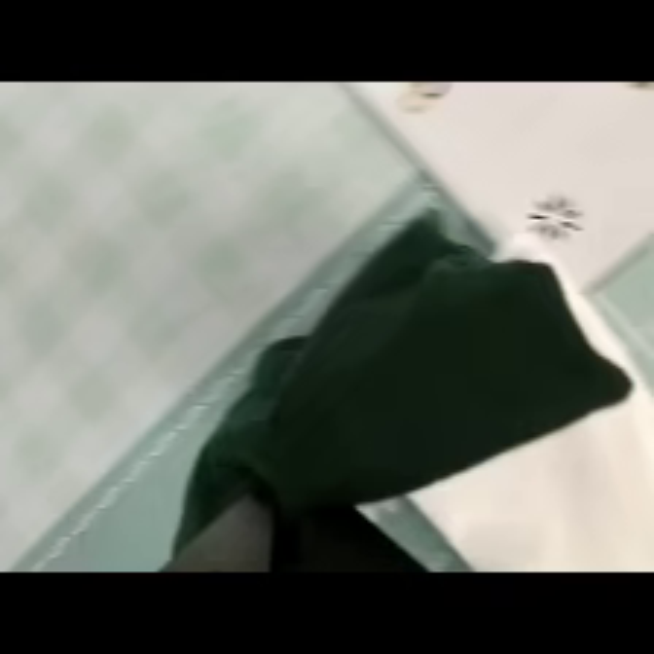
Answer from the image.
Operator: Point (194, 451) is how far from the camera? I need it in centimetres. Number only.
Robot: 60.0
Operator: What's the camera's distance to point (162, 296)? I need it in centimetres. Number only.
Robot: 60.5
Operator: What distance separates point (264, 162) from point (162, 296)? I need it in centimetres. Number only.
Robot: 14.9
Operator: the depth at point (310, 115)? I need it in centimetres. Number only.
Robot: 56.0
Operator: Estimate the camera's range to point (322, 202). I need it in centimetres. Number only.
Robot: 56.1
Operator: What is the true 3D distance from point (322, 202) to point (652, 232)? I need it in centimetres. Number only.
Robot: 25.2
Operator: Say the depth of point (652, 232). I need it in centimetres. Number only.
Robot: 50.2
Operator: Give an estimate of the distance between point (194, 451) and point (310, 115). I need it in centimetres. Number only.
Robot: 30.7
